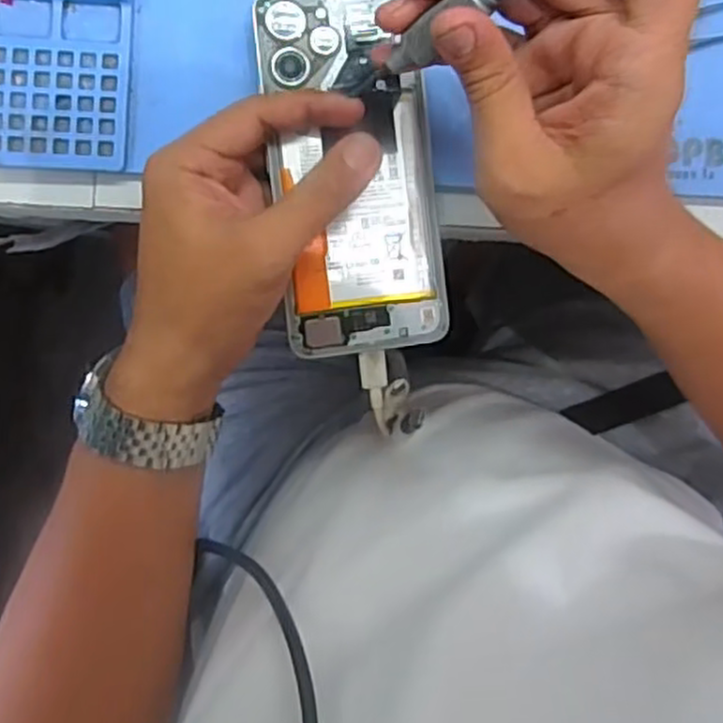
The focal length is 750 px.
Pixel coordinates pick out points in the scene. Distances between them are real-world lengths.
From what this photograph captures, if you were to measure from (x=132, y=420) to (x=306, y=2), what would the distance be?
200mm

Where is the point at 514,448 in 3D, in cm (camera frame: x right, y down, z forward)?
(7.7, 4.0, 39.2)

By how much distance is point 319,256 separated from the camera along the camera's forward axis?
1.118 feet

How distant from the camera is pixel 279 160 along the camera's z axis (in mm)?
331

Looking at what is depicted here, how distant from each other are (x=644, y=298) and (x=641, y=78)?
10.2cm

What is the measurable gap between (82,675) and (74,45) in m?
0.281

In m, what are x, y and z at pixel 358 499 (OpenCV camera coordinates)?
(-0.002, 0.063, 0.381)

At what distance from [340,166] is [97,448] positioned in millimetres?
158

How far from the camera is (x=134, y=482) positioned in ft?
1.077

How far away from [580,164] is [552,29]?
0.184 feet

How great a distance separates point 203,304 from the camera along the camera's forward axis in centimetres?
29.3

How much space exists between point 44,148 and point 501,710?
0.295 metres

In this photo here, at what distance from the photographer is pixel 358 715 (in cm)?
26.6

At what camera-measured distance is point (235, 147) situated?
1.021ft

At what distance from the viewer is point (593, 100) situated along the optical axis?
245 mm

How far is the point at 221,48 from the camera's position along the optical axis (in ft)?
1.137

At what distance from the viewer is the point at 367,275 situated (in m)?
0.345

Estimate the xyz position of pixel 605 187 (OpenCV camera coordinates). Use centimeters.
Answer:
(8.5, -6.2, 25.7)
